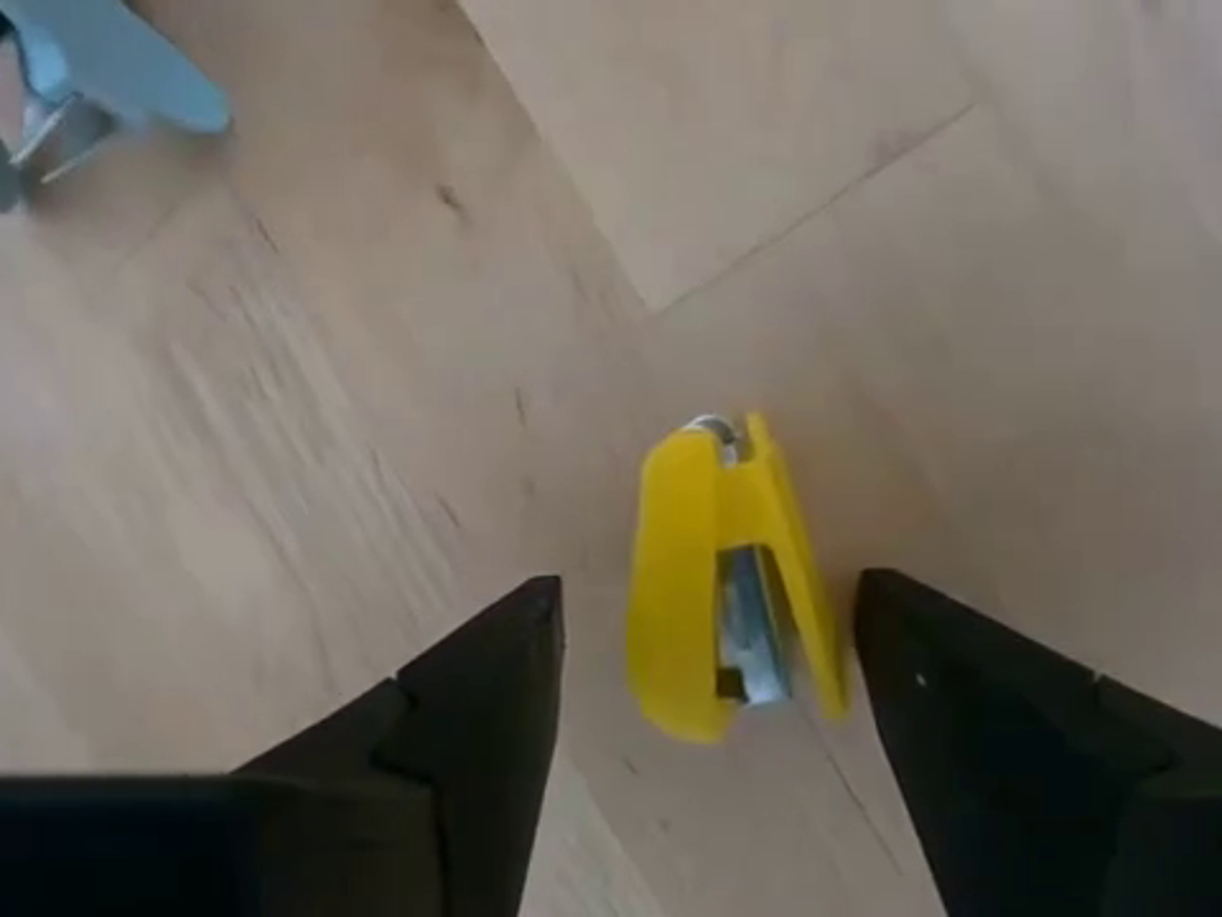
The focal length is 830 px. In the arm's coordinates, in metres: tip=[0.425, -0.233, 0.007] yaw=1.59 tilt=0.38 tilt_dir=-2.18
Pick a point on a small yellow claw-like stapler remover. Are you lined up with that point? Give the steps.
Small yellow claw-like stapler remover: pixel (729, 587)
Where the gripper would land: (708, 604)
Gap right in the image ≈ 0.003 m
Gap up in the image ≈ 0.004 m
Image right, in the arm's axes = (cos(yaw), sin(yaw)) = (cos(1.59), sin(1.59)) = (-0.019, 1.000)
Image up, in the arm's axes = (-sin(yaw), cos(yaw)) = (-1.000, -0.019)
Move = gap right × image right + gap up × image up = 0.003 × (-0.019, 1.000) + 0.004 × (-1.000, -0.019) = (-0.004, 0.003) m
Goal = tip + move = (0.425, -0.233) + (-0.004, 0.003) = (0.421, -0.230) m
Length of the move = √((-0.004)² + 0.003²) = 0.005 m
Lined up (within 0.02 m)? 0.005 < 0.02, so yes
